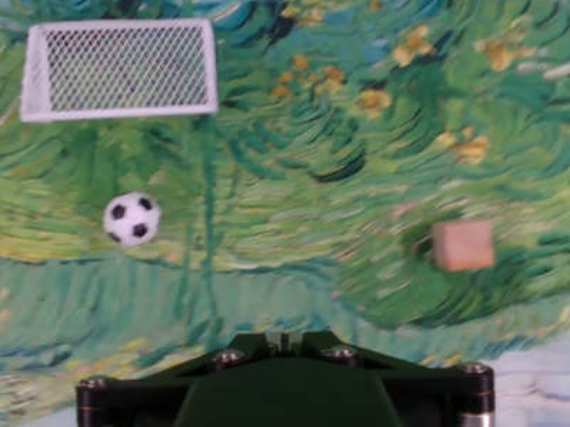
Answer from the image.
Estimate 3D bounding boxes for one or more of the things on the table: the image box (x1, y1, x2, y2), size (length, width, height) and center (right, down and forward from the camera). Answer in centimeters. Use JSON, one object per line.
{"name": "wooden cube", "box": [431, 221, 496, 271], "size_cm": [3.5, 3.1, 3.1], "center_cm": [12.1, 2.0, 44.6]}
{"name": "white toy soccer goal", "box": [20, 19, 219, 123], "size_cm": [11.6, 6.9, 5.4], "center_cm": [-10.3, -9.3, 41.1]}

